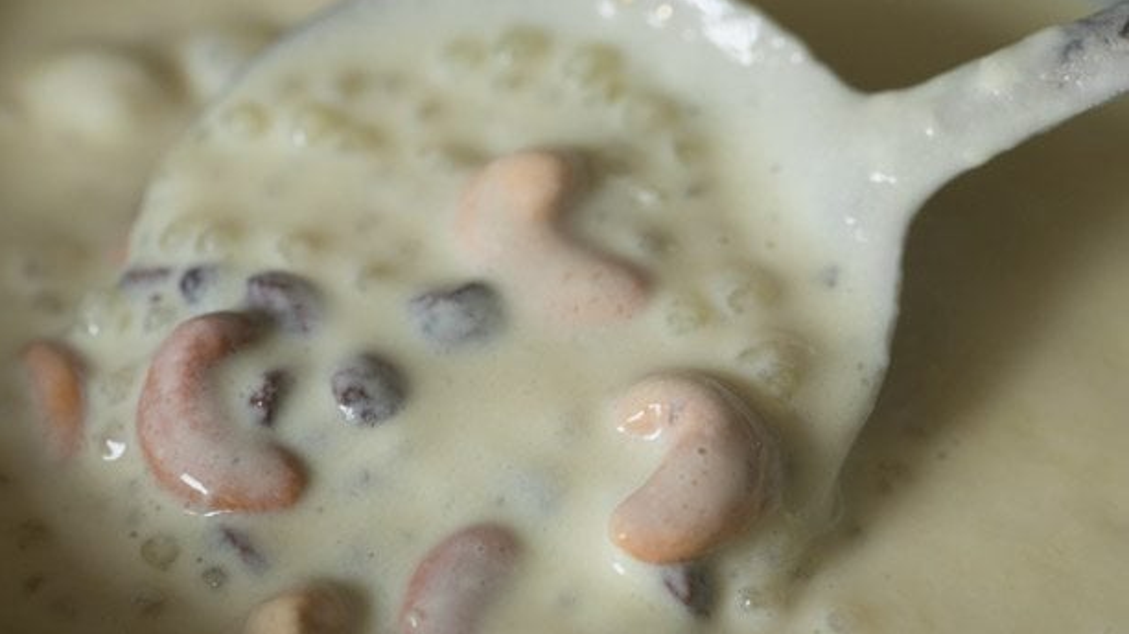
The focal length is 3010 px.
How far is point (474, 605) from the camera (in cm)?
30.5
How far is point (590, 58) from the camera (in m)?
0.353
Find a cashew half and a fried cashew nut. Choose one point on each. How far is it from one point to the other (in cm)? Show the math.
Cashew half: pixel (209, 426), depth ≈ 31.7 cm
Fried cashew nut: pixel (542, 242), depth ≈ 32.7 cm
Gap in the image plane ≈ 4.1 cm
Depth gap = 32.7 − 31.7 = 1.0 cm
Total distance = √(gap in the image plane² + depth gap²) = √(4.1² + 1.0²) = 4.2 cm
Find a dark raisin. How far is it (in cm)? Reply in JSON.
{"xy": [457, 314], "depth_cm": 32.4}
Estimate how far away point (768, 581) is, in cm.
31.1
